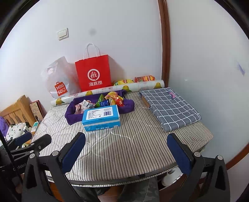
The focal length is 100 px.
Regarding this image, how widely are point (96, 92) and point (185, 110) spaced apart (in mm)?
544

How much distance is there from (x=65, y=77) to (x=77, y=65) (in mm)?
120

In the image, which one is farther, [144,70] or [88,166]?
[144,70]

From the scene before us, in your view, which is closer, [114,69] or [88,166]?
[88,166]

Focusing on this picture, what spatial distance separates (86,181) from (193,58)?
784 millimetres

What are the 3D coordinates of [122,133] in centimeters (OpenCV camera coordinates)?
(-1.4, 10.8, 36.2)

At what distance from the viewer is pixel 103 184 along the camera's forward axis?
9.90 inches

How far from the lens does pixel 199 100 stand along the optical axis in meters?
0.470

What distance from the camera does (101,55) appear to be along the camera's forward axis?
0.630 metres

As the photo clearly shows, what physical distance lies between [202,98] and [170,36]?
1.737 feet

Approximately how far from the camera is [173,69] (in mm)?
674

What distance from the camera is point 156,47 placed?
0.659 meters

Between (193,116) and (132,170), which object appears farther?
(193,116)

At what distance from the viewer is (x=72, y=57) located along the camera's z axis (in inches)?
22.89

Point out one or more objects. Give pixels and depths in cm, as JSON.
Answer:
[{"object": "folded checked cloth", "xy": [169, 107], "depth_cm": 45.0}, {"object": "red paper bag", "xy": [93, 73], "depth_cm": 59.0}, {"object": "blue tissue pack", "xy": [102, 117], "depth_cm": 36.9}, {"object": "purple fabric basket", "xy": [73, 115], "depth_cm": 42.6}, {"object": "striped table", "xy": [124, 147], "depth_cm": 31.2}]

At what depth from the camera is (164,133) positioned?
343 mm

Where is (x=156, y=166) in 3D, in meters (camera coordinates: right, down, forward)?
(0.092, 0.185, 0.242)

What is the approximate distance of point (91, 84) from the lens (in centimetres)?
63.0
